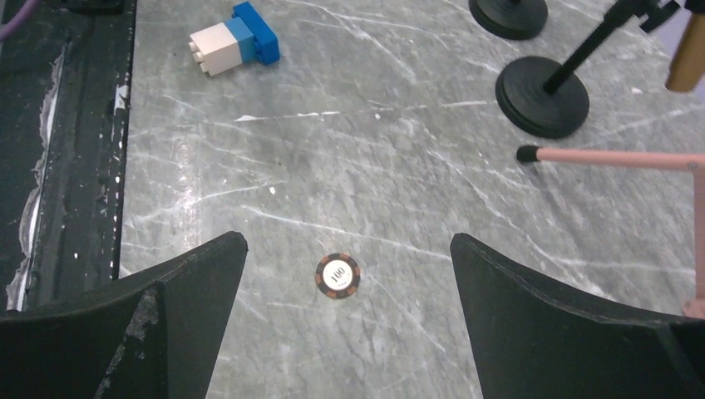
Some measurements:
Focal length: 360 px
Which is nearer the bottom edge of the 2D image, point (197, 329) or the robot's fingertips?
point (197, 329)

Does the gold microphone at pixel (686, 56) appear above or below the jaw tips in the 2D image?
above

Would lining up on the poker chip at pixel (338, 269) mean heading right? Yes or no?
no

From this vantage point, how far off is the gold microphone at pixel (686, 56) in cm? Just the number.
32

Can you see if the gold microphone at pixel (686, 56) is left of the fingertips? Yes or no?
no

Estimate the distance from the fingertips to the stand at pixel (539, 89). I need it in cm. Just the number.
38

